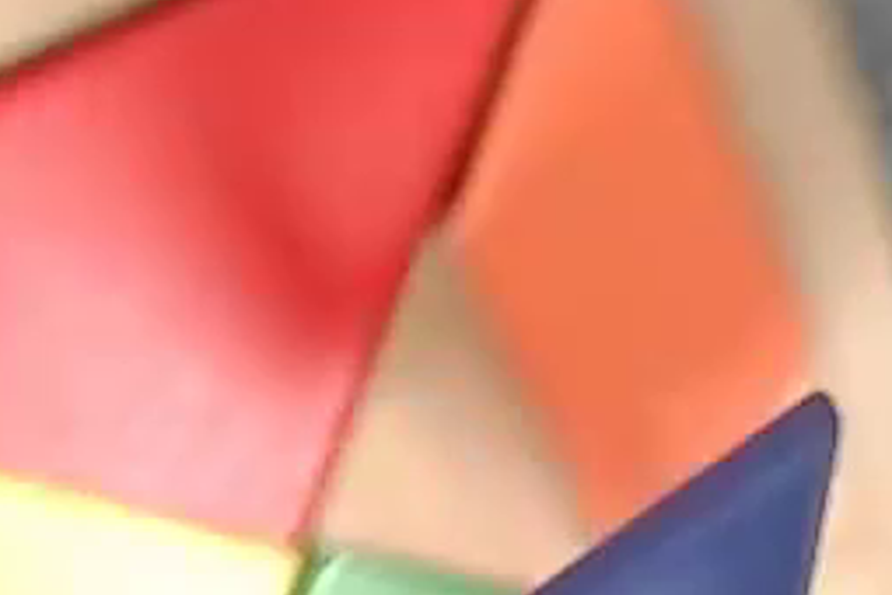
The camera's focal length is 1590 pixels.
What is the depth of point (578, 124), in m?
0.140
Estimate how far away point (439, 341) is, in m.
0.152
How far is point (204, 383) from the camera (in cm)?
15.3
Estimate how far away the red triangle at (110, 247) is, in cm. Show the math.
True span ≈ 5.0 cm
Edges: (28, 65), (239, 531)
Span in pixels = √((239 − 28)² + (531 − 65)²) = 512 px
Depth = focal length × true span ÷ span in pixels = 1590 × 5.0 ÷ 512 = 15.5 cm
